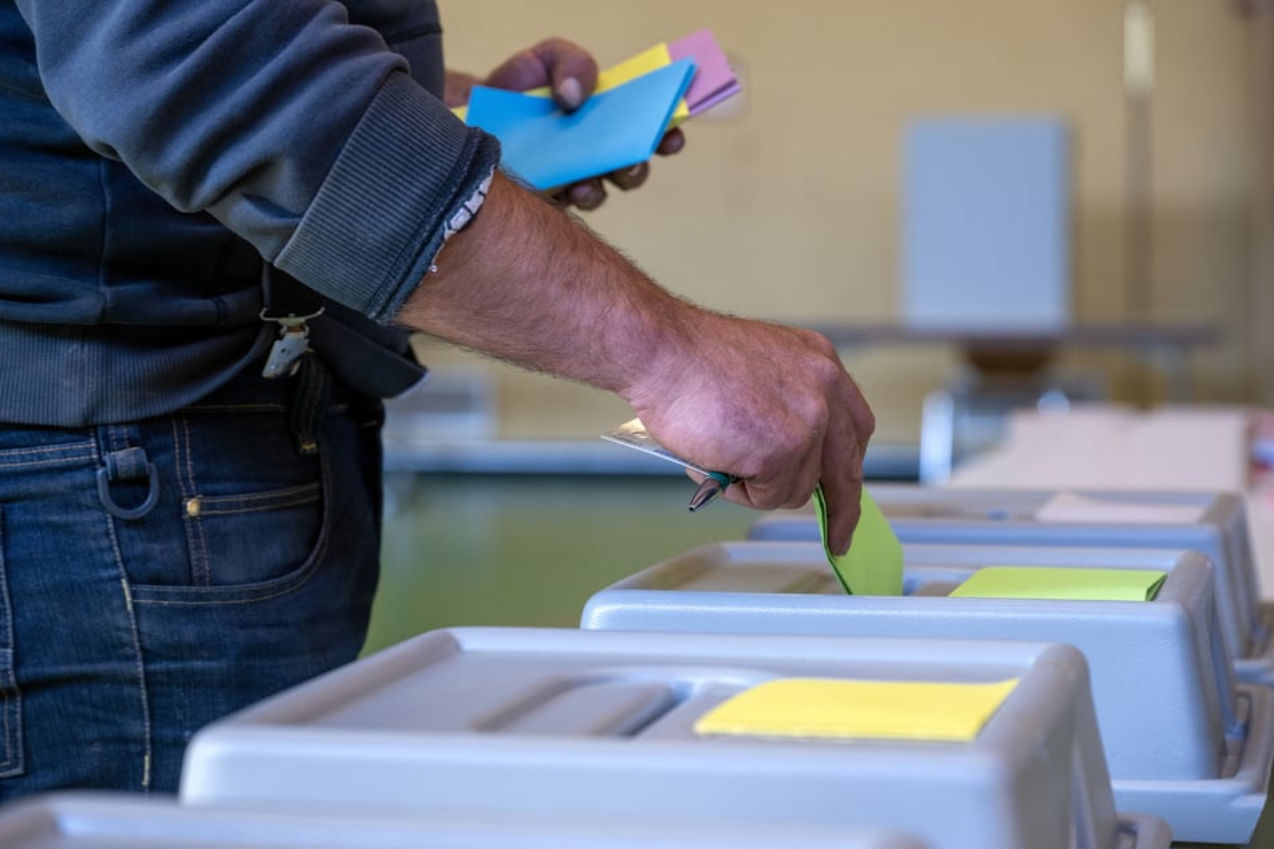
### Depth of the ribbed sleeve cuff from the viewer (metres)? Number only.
1.16

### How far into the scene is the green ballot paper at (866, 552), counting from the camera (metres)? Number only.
1.24

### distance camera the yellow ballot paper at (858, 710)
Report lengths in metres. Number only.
0.94

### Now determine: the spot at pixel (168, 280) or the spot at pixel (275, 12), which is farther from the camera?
spot at pixel (168, 280)

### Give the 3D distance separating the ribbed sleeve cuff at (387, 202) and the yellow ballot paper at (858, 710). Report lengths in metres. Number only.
0.36

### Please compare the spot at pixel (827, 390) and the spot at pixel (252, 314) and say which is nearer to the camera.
spot at pixel (827, 390)

